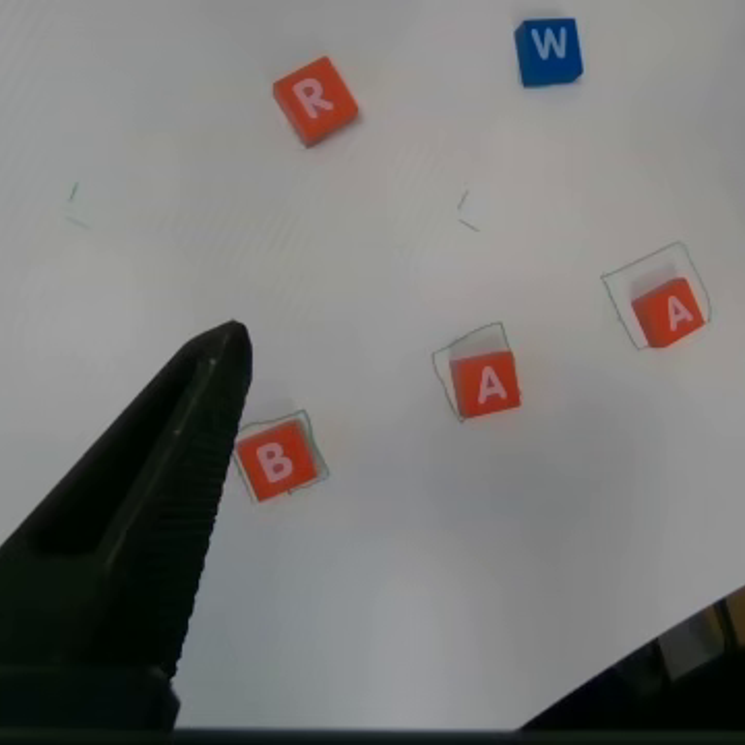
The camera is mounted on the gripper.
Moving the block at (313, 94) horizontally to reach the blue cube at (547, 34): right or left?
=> right
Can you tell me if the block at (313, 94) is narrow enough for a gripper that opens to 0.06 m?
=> yes
